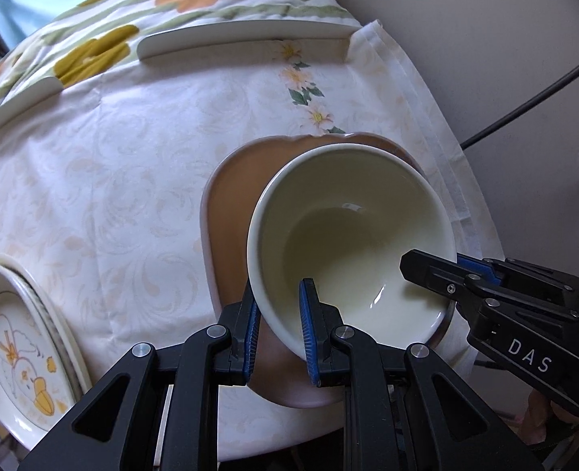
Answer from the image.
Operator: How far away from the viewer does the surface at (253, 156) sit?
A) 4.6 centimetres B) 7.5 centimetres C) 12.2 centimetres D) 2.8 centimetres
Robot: C
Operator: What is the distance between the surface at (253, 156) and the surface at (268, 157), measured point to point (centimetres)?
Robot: 0.8 centimetres.
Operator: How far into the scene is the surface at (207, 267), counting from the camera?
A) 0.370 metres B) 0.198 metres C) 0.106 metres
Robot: C
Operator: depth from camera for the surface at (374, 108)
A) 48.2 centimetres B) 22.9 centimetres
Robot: B
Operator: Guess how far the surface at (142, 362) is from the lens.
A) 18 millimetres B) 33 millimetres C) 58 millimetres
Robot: C
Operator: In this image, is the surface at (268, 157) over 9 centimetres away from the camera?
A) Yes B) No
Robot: A
